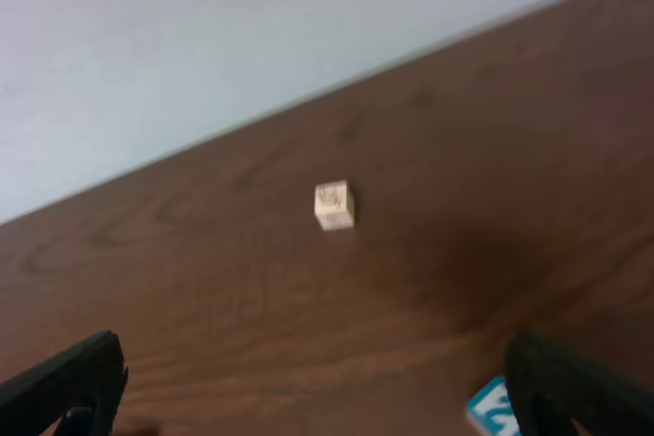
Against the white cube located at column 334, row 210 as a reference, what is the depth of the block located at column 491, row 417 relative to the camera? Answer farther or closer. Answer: closer
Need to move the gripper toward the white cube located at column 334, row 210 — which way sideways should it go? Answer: right
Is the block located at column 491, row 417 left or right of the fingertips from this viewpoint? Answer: right
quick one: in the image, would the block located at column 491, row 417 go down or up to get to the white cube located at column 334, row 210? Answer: up
